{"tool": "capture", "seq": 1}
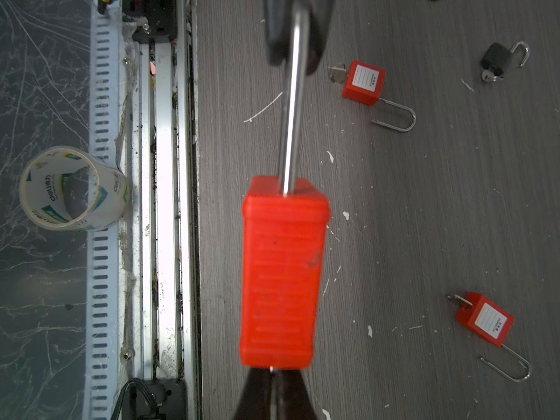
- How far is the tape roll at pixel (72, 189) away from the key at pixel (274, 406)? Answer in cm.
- approximately 35.6 centimetres
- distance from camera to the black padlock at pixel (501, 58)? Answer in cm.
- approximately 32.5 centimetres
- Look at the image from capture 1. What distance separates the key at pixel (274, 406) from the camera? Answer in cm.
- approximately 6.6 centimetres
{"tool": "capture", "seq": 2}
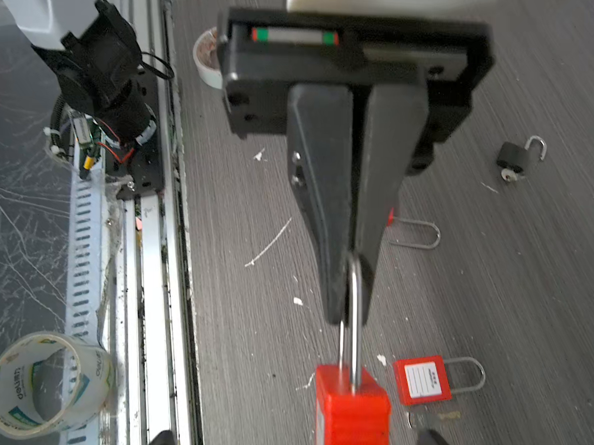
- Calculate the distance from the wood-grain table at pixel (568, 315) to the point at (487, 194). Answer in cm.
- approximately 15.1 centimetres
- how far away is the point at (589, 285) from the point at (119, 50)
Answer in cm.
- approximately 55.3 centimetres
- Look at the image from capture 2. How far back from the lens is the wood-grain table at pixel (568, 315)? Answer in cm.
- approximately 35.0 centimetres
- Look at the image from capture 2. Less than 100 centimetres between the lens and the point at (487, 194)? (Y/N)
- Y
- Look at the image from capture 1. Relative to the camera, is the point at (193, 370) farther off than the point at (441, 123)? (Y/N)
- N
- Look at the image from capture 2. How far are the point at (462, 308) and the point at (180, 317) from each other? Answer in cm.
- approximately 31.0 centimetres
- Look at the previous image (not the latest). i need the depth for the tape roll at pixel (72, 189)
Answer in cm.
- approximately 29.3 centimetres
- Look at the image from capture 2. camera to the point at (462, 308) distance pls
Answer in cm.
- approximately 35.8 centimetres
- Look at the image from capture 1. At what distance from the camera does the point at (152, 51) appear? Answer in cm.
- approximately 32.7 centimetres
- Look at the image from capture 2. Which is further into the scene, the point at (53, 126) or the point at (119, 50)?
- the point at (53, 126)
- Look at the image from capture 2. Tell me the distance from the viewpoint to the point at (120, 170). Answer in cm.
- approximately 43.9 centimetres
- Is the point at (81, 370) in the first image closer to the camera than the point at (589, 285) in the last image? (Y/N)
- Y
